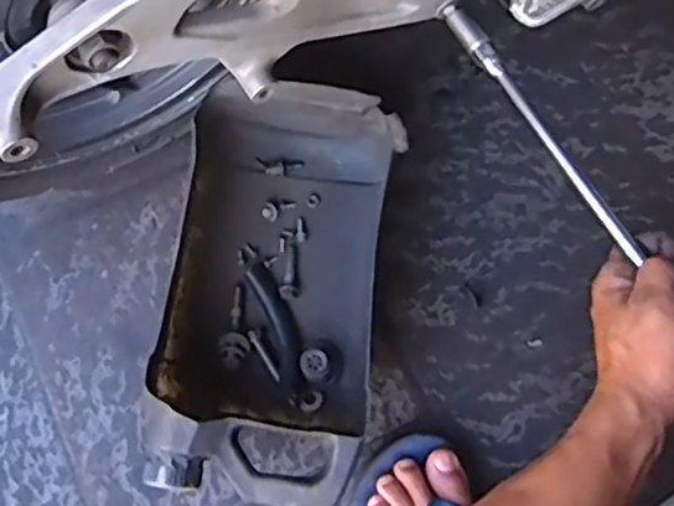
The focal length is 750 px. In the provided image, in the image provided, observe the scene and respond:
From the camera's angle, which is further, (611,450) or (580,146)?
(580,146)

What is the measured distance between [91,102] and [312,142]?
0.687ft

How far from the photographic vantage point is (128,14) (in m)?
0.449

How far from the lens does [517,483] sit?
0.458m

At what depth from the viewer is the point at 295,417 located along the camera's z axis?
2.131 ft

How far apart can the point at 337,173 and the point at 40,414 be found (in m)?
0.342

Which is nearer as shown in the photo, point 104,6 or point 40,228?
point 104,6

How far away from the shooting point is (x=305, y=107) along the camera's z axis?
643mm

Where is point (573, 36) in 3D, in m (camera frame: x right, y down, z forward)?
(0.236, -0.220, 0.764)

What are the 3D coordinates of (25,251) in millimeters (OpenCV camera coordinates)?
(-289, -2, 672)

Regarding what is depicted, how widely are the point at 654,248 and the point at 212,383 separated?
1.201 feet

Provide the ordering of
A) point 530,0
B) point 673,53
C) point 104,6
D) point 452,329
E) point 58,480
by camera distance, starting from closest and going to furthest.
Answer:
point 104,6, point 530,0, point 58,480, point 452,329, point 673,53

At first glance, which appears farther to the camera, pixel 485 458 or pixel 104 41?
pixel 485 458

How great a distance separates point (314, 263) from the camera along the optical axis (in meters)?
0.690

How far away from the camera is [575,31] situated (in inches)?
30.06

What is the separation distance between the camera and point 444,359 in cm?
69.0

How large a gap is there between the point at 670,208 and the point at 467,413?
0.906 feet

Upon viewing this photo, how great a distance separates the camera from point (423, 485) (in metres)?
0.636

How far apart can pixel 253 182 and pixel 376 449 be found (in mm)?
259

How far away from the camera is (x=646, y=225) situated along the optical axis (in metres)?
0.730

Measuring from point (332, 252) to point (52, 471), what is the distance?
1.005 feet

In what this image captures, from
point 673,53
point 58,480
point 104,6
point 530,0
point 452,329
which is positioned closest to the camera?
point 104,6

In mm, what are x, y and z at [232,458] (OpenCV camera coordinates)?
(-81, 153, 579)
